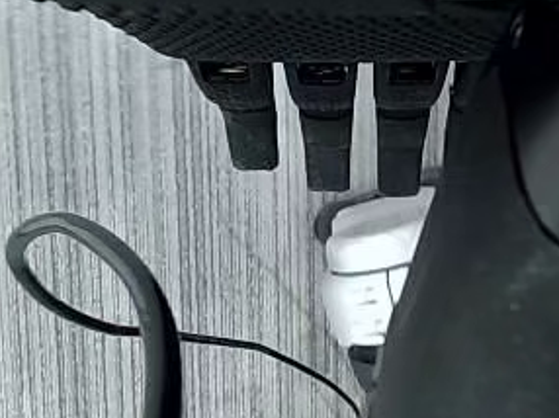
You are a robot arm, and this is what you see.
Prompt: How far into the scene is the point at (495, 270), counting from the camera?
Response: about 7.4 centimeters

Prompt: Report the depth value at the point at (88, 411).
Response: about 64.0 centimeters

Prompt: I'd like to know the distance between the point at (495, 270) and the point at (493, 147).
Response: about 1.6 centimeters

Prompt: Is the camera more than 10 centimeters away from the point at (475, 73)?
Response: no

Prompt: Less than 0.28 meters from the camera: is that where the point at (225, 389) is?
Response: no

